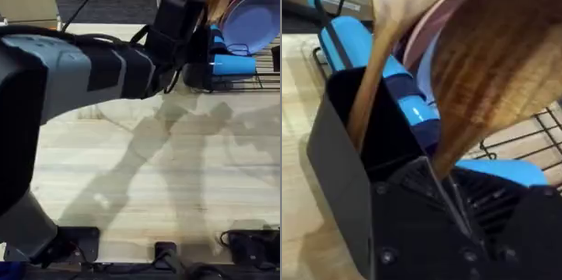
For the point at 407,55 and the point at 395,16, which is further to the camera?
the point at 407,55

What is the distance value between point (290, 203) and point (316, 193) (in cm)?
2.8

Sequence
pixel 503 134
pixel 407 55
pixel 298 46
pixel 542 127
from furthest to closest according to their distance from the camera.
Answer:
pixel 542 127, pixel 503 134, pixel 298 46, pixel 407 55

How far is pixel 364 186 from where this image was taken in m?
0.222

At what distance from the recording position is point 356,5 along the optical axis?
64.90 inches

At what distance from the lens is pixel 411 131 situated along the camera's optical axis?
25.4 cm

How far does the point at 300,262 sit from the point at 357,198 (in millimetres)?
104

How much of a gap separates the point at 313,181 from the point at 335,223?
0.048 m

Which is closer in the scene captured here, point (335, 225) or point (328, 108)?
point (328, 108)

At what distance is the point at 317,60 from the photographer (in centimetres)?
40.7

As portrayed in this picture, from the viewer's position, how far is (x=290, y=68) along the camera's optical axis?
1.252 ft

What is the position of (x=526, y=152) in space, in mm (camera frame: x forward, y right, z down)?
(525, 150, 18)

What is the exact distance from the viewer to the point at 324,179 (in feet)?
0.893

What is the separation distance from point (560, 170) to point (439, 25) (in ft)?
1.044

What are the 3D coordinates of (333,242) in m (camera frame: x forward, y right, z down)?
(0.306, -0.083, 0.098)

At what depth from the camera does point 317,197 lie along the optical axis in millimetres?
320

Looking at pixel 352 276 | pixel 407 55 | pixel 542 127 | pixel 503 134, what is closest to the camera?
pixel 352 276

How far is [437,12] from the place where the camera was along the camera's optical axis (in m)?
0.334

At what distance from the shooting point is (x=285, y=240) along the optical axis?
284 mm

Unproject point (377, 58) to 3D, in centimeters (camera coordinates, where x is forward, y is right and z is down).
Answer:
(24.4, -3.3, -6.0)

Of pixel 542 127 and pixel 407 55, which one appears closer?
pixel 407 55

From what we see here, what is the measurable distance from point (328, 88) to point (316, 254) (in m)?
0.155

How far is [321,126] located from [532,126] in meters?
0.401
